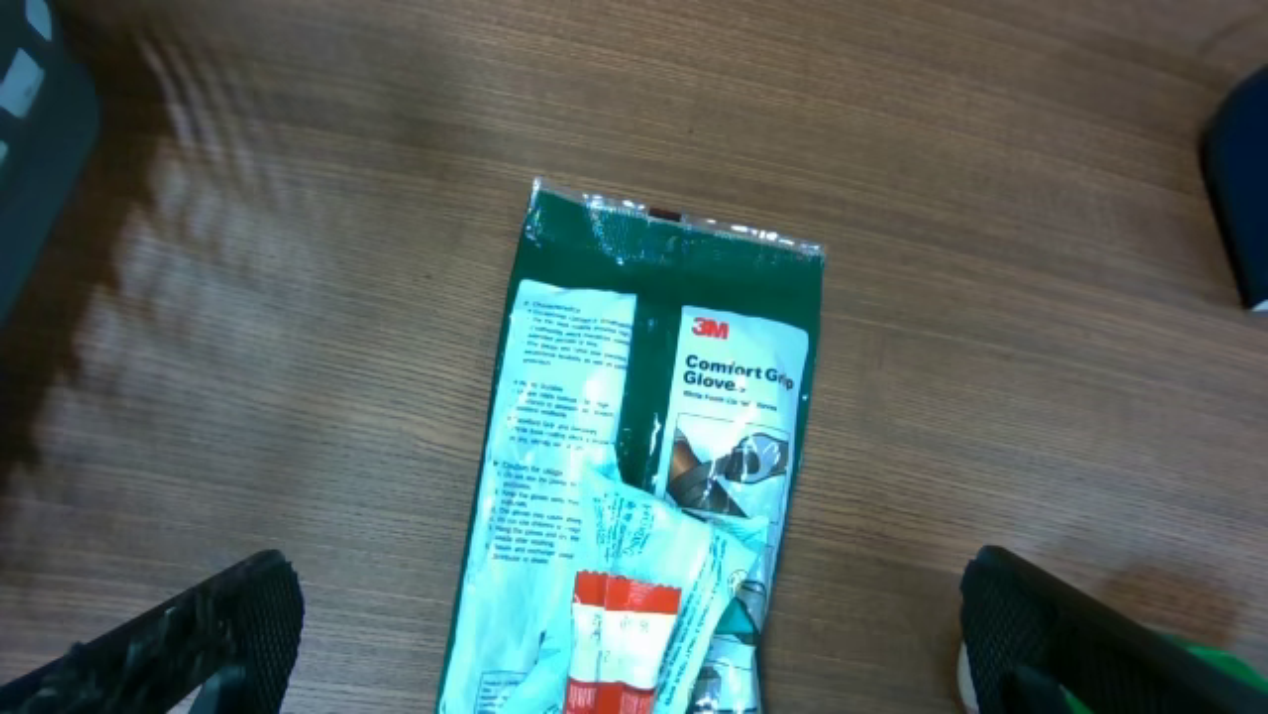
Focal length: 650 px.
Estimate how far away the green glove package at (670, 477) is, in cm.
26.7
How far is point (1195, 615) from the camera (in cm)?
30.3
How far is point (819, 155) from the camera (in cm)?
31.5
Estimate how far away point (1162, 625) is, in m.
0.299
